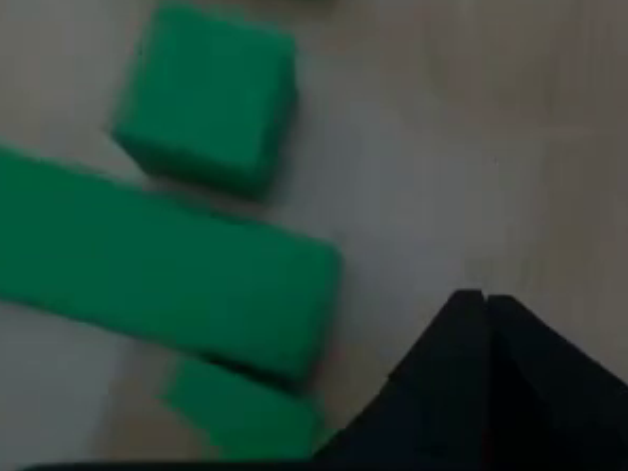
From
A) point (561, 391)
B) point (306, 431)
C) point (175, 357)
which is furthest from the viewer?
point (175, 357)

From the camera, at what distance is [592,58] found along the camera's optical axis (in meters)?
0.172

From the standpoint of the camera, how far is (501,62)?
0.564 ft

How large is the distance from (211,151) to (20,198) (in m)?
0.042

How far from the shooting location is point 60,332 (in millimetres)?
161

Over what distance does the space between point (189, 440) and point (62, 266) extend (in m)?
0.046

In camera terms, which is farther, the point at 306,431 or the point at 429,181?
the point at 429,181

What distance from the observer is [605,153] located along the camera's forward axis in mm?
168

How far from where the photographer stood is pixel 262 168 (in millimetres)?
145

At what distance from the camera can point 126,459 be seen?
15.6 cm

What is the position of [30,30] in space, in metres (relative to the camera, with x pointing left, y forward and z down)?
(0.067, 0.173, -0.049)

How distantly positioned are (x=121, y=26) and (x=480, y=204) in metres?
0.098

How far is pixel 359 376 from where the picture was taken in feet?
0.521

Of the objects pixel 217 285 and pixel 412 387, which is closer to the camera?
pixel 412 387

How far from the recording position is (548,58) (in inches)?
6.77

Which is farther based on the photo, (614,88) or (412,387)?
(614,88)

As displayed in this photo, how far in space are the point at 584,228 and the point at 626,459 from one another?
11.8cm

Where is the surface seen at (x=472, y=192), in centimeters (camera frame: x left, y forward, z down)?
(-3.9, 16.6, -1.1)

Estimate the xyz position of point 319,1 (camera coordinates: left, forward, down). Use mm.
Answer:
(-2, 175, -60)

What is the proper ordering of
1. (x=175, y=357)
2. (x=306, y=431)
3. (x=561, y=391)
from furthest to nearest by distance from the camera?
1. (x=175, y=357)
2. (x=306, y=431)
3. (x=561, y=391)

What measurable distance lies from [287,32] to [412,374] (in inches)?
4.70

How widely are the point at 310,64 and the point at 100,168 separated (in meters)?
0.055

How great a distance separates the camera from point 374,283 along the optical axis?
0.163 meters
